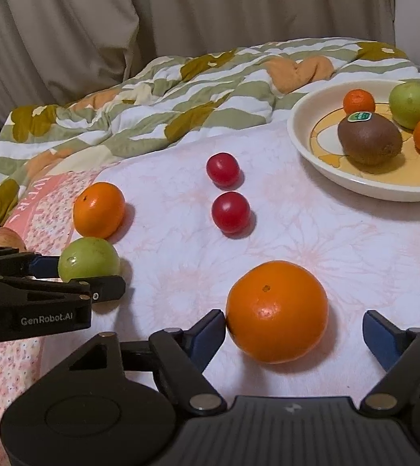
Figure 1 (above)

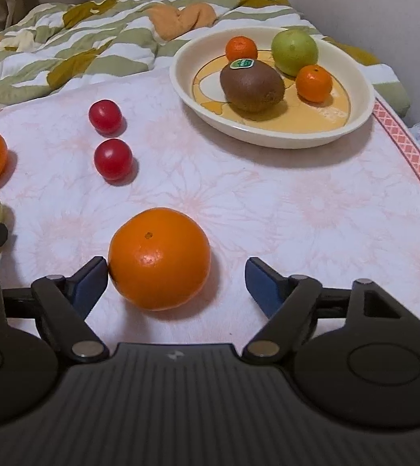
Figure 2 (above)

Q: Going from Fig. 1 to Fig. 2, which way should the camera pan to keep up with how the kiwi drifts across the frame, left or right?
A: left
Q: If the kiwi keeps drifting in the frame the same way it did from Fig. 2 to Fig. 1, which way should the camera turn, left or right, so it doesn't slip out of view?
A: right
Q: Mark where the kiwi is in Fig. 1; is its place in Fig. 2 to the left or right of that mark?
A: left
